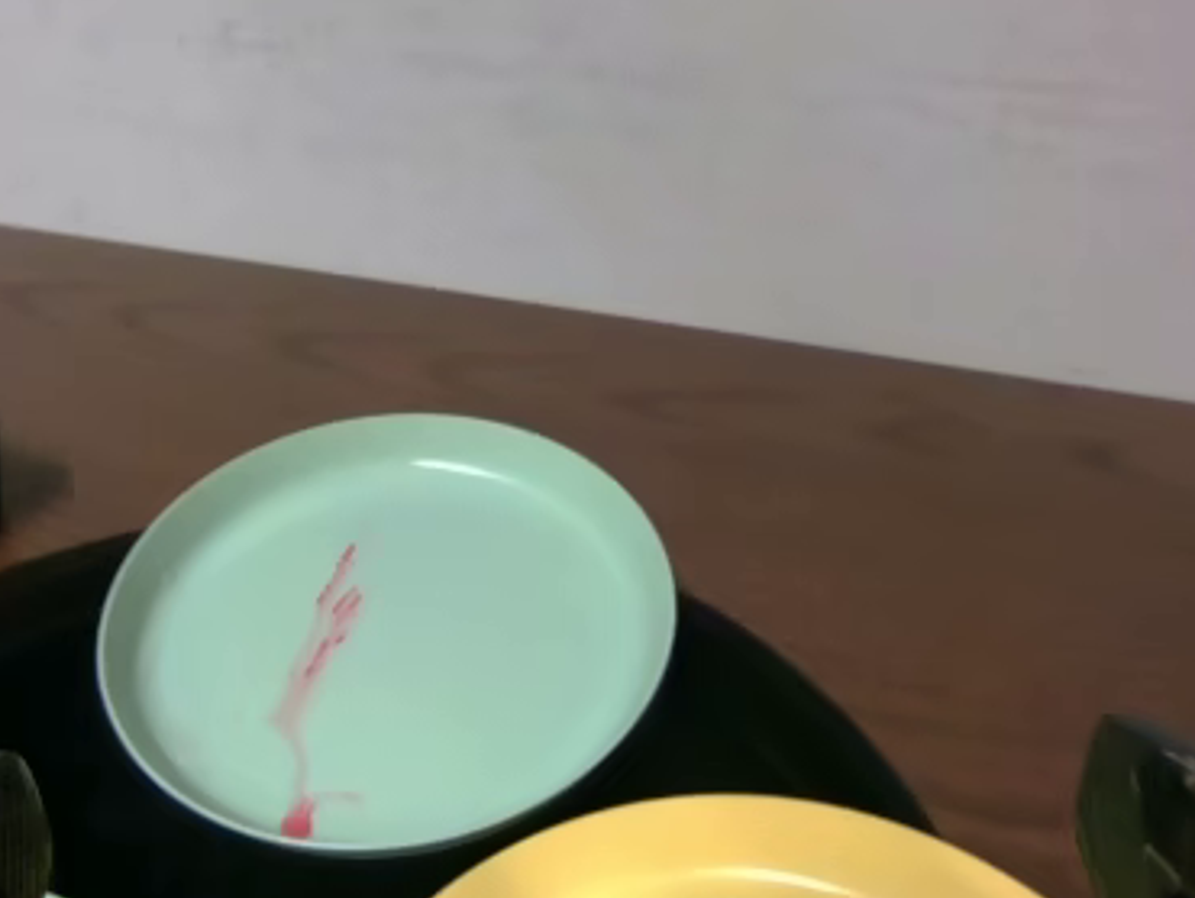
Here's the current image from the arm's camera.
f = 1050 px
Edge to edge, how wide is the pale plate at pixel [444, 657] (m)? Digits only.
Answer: 0.179
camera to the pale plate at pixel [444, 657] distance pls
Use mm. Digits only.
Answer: 339
